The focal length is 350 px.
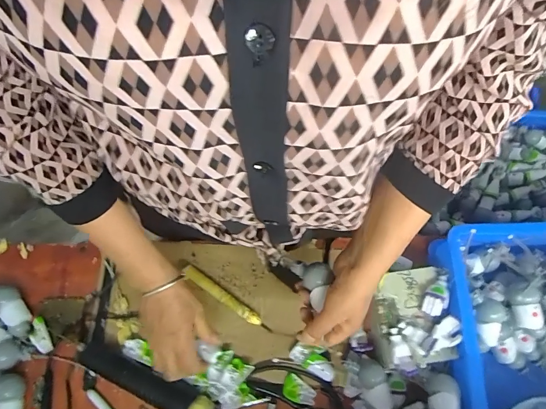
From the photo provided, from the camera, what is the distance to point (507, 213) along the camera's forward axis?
0.83m

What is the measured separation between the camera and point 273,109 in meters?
0.15

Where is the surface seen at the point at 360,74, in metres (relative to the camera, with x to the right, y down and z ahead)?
(0.034, -0.050, 0.137)

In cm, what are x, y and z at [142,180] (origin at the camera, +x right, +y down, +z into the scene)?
(-9.9, -1.8, 26.6)

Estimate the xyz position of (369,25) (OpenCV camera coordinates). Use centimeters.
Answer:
(3.4, -6.3, 12.5)

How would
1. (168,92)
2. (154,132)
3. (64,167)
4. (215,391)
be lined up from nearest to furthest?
(168,92), (154,132), (64,167), (215,391)

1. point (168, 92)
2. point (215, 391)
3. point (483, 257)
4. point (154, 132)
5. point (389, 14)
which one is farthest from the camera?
point (483, 257)

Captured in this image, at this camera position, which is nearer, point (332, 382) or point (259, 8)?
point (259, 8)

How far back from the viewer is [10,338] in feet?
1.54

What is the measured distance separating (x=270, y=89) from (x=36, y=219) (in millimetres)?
771

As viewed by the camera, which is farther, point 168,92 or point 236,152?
point 236,152

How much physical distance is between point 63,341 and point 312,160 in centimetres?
47.7

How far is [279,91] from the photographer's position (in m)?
0.15

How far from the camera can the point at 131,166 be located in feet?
0.85

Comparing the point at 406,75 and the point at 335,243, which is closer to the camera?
the point at 406,75

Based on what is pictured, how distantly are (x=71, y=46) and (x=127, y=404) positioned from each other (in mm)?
482

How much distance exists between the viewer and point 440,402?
408 millimetres

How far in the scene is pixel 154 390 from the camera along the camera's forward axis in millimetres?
460

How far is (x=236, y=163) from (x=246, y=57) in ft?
0.21

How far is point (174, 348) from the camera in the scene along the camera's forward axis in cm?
39.1

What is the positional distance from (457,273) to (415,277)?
5.3cm

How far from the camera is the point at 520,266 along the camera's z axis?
1.598 feet
